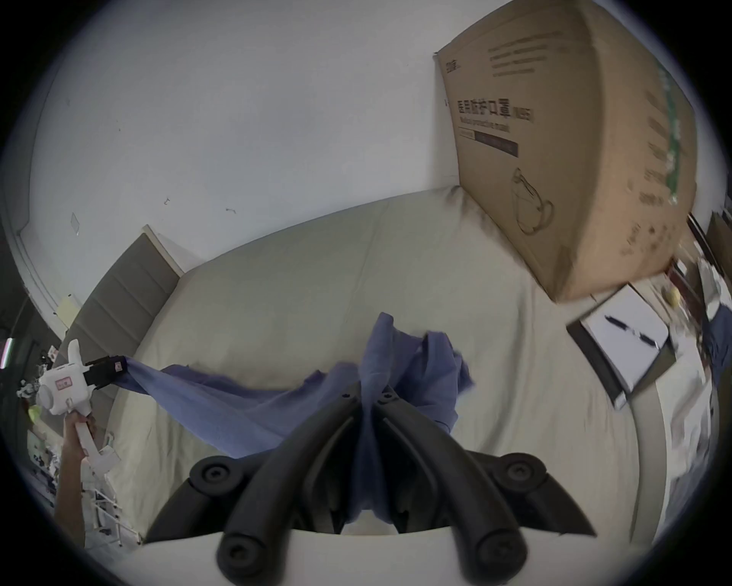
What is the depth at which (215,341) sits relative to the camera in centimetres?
45.8

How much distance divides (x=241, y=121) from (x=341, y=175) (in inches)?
17.21

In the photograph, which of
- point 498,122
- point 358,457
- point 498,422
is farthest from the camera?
point 498,122

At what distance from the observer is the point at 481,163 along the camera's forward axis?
462 mm

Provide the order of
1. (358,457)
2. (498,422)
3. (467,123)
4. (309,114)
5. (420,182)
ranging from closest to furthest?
(358,457) → (498,422) → (467,123) → (309,114) → (420,182)

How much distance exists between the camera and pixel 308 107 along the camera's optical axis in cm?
52.0

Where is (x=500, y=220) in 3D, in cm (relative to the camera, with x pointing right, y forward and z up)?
(33.4, 45.2, 18.1)

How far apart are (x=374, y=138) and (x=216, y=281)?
30.10 inches

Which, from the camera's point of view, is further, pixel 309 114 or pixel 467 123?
pixel 309 114

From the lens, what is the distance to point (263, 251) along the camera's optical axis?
726 mm

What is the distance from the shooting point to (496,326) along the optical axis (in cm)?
29.7

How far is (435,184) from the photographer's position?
71.4 cm

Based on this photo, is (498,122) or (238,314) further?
(238,314)

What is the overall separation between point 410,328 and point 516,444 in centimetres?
23.4

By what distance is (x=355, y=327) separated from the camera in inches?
14.73

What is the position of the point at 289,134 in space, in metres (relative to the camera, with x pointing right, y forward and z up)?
(-0.259, 0.586, 0.544)

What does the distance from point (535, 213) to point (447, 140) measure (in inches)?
19.15

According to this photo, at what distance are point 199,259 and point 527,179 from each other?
1370 millimetres

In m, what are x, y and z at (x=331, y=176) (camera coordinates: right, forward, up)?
(-0.122, 0.707, 0.421)

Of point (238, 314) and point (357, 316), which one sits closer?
point (357, 316)

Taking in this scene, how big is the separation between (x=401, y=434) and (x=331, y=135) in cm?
79.8

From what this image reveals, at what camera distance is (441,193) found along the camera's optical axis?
0.67 metres

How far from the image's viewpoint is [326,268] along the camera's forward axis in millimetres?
524
